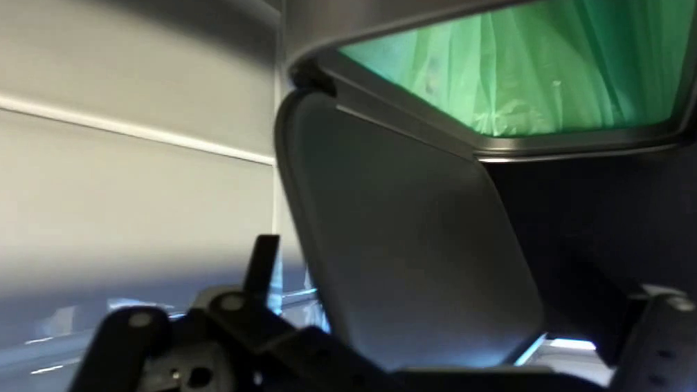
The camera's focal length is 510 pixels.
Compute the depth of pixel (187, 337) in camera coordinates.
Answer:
0.109 m.
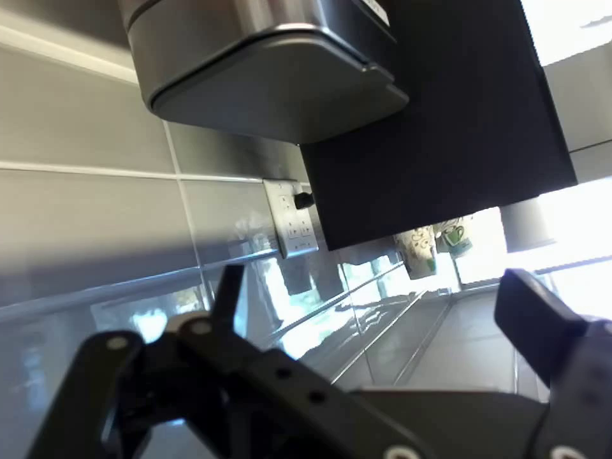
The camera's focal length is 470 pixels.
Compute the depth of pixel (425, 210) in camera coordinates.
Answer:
0.455 m.
